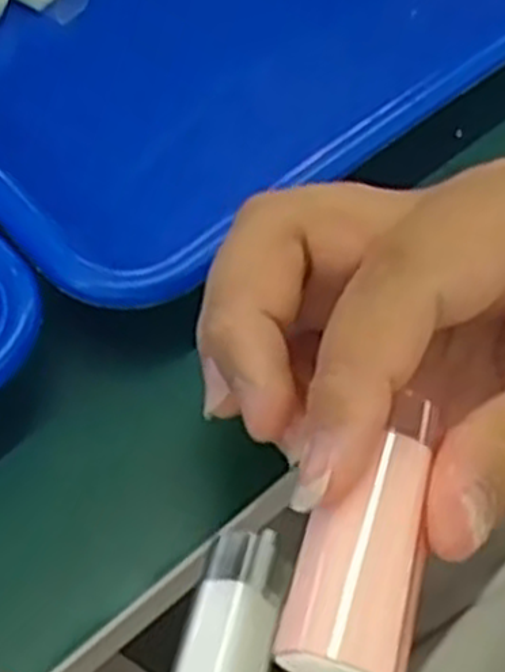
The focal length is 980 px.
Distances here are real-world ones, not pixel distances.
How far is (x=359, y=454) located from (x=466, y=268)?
4.5cm

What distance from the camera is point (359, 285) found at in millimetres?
204

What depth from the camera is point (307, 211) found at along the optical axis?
0.730ft

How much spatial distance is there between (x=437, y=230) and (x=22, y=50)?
218 millimetres

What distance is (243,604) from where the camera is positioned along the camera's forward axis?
0.192 meters

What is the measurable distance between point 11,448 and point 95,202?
0.279ft

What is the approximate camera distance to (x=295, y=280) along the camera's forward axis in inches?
8.52

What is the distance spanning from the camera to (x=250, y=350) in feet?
0.678

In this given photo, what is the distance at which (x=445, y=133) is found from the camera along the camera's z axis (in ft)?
1.127

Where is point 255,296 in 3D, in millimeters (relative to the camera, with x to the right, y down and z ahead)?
(1, -9, 210)

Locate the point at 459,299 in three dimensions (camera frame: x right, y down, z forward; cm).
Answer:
(4.2, -0.8, 20.2)

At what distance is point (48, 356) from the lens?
0.941ft

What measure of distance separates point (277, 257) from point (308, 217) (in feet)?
0.044

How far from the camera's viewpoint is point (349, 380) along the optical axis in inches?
7.56

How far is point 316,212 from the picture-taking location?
0.731ft

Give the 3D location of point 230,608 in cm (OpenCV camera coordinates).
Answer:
(-0.4, 5.2, 19.2)
